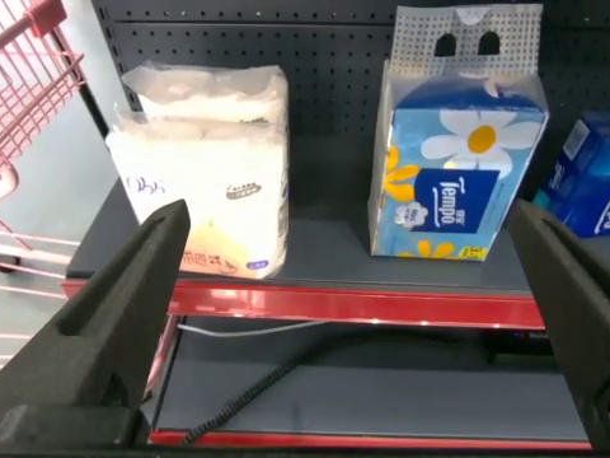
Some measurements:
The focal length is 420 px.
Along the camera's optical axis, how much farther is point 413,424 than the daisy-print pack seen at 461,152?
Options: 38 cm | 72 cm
38 cm

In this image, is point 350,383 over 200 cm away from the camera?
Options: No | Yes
No

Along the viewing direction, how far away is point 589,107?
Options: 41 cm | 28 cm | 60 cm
60 cm

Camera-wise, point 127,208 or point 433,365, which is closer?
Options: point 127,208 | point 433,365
point 127,208

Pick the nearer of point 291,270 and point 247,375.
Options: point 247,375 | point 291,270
point 291,270

